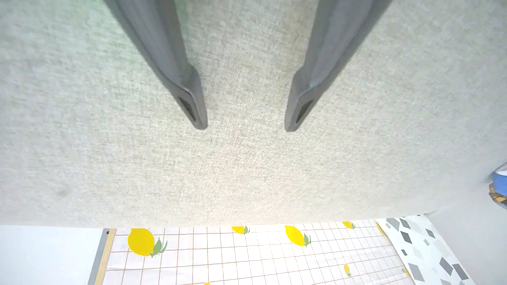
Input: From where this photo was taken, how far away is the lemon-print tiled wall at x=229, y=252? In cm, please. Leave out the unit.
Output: 69.0
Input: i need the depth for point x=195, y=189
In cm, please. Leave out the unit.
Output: 17.4
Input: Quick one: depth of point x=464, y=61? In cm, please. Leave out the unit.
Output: 12.1
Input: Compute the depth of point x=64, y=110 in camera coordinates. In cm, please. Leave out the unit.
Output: 9.9
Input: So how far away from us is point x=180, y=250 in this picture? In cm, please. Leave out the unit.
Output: 64.1
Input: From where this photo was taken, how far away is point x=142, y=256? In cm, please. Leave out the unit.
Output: 59.0
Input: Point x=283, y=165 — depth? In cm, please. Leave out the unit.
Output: 16.7
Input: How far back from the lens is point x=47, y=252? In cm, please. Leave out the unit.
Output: 63.9
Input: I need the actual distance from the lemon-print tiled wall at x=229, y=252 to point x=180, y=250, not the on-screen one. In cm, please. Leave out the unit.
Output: 16.7
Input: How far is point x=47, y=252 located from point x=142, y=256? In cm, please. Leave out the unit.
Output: 37.5
